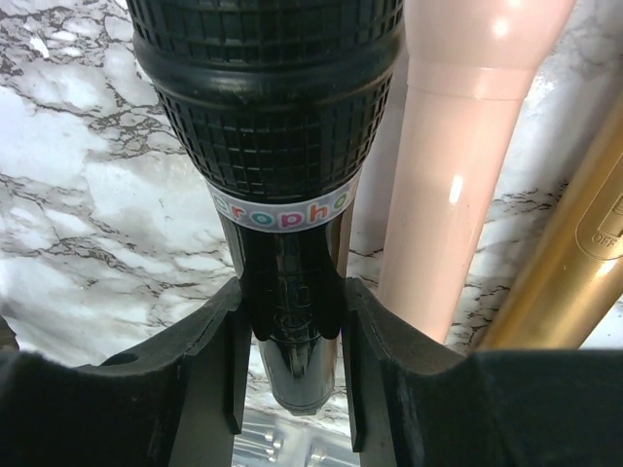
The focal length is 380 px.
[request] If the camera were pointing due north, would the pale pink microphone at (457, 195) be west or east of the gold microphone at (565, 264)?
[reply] West
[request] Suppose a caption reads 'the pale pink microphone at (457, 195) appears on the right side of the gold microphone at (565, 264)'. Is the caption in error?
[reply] Yes
